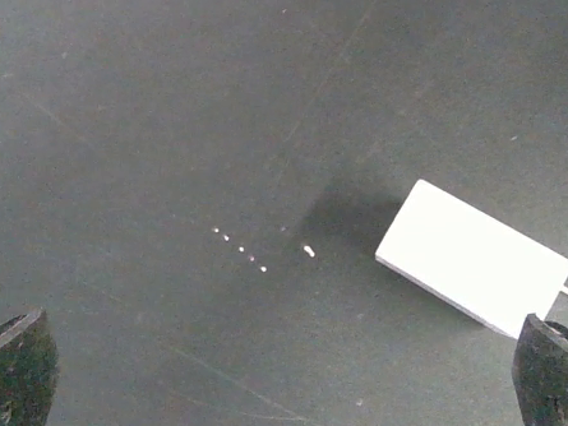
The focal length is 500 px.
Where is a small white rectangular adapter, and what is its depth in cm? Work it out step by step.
Location: (474, 257)
Edges: (470, 315), (517, 232)
Apparent span = √((517 − 470)² + (315 − 232)²) = 95 px
Real span ≈ 2.9 cm
Depth = focal length × real span / apparent span = 500 × 2.9 / 95 = 15.3 cm
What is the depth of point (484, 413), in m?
0.184
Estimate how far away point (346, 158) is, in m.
0.214
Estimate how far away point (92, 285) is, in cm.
22.5
